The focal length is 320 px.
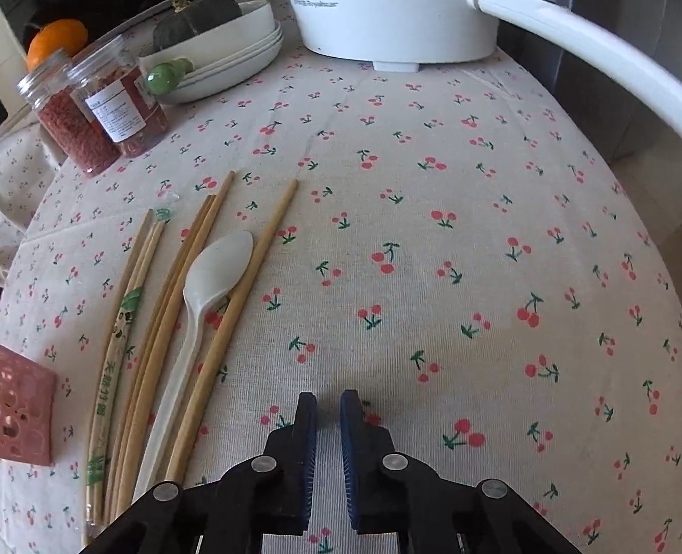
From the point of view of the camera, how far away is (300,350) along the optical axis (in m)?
0.14

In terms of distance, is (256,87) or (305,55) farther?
(305,55)

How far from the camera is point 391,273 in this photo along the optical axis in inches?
5.90

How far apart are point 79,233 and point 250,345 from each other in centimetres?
20.9

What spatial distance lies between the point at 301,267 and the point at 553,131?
226 millimetres

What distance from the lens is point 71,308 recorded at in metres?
0.17

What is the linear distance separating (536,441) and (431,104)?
235 millimetres

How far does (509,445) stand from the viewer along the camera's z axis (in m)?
0.10

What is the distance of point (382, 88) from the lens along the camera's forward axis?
240mm

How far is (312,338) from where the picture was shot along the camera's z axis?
0.14 metres

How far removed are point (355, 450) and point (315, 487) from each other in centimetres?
4.2

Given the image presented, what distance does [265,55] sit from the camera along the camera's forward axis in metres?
0.26

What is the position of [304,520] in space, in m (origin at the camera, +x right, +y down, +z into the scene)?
(-0.008, 0.056, 0.058)

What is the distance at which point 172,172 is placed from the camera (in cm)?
21.9

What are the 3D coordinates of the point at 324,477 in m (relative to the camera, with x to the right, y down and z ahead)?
(-0.006, 0.077, 0.106)

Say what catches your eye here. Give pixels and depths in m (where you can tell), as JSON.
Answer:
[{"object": "white spoon", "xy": [202, 297], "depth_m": 0.144}, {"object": "white electric pot", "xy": [395, 10]}]

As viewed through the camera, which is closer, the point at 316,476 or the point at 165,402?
the point at 316,476

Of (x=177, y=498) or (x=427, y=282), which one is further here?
(x=427, y=282)
